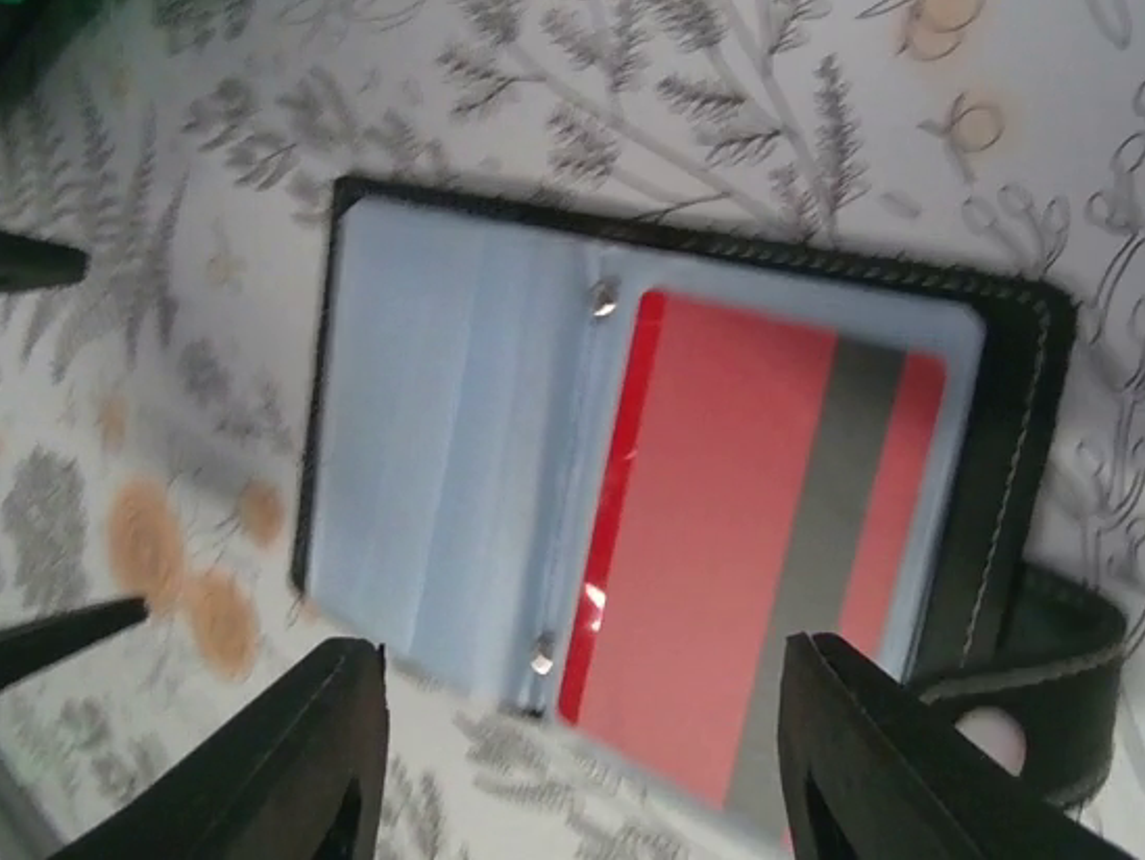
- Which object is physically narrower, the card holder at (678,441) or the red card at (776,416)?
= red card
- How should the red card at (776,416) be displaced, using the camera's left/right, up/down and forward/back directions, so that it sits where the card holder at (678,441) is? [inches] Count right and down and forward as positive.
= (-0.6, +0.2, +0.4)
